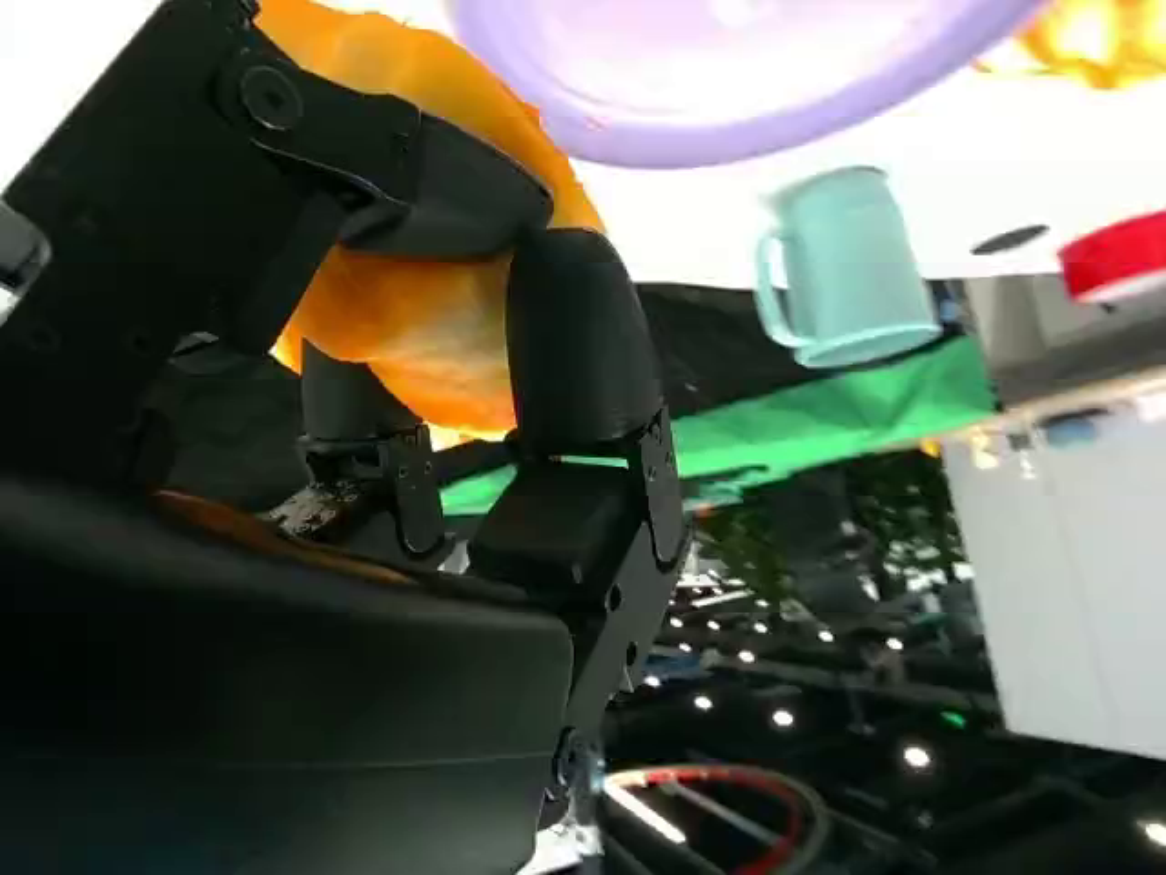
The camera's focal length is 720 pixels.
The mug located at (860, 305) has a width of 8.7 cm.
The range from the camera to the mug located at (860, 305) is 38.3 cm.
